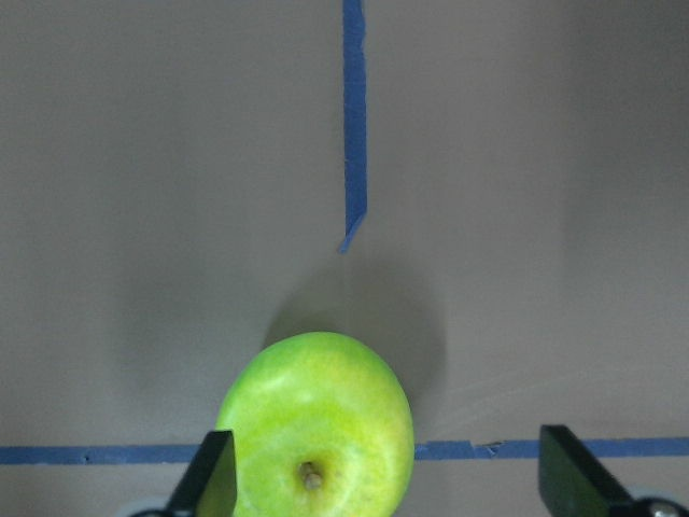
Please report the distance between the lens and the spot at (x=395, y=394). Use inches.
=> 7.5 in
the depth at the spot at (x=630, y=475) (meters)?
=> 0.243 m
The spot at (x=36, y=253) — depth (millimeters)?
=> 232 mm
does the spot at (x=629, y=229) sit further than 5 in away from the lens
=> Yes
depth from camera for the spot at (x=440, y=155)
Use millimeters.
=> 221 mm
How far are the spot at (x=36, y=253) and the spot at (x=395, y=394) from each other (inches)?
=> 6.9 in
